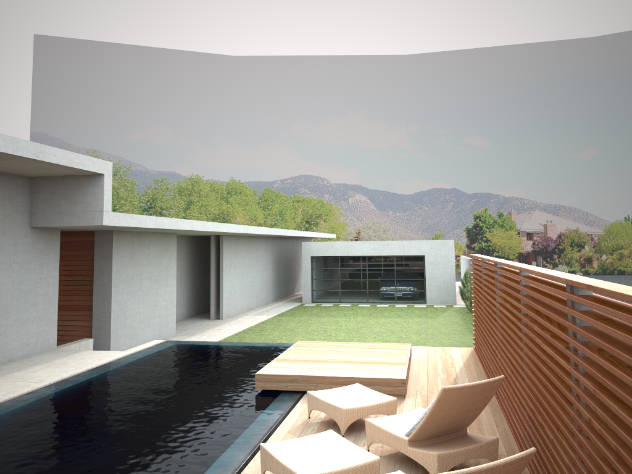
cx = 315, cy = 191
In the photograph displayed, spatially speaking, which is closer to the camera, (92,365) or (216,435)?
(216,435)

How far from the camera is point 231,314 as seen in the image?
20.0m

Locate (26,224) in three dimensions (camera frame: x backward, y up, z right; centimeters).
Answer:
(-993, -60, -527)

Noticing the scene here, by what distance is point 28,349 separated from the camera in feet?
32.4

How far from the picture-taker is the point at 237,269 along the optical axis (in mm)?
20854

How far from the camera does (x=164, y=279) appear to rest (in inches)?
593

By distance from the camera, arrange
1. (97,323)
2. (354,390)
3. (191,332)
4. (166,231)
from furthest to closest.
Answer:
(191,332) → (166,231) → (97,323) → (354,390)

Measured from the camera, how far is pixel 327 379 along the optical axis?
713cm

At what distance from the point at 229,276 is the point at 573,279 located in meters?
17.7

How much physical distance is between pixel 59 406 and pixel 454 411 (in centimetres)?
498

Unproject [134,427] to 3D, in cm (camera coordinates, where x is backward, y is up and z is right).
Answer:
(-598, -259, -199)

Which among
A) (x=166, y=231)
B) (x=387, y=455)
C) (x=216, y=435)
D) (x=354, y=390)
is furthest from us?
(x=166, y=231)

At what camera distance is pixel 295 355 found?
27.8 ft

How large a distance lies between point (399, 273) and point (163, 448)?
64.2 ft

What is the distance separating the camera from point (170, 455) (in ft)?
16.9

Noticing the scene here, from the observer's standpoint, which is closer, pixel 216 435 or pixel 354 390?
pixel 216 435

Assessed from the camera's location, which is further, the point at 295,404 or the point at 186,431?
the point at 295,404

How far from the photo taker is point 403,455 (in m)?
5.06

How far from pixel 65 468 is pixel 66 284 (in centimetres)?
899

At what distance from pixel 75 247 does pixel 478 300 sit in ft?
30.7

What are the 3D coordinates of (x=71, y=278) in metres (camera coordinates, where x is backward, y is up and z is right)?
(-13.05, -2.08, -5.84)

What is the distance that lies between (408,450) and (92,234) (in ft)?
34.4

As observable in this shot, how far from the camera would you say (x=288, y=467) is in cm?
412
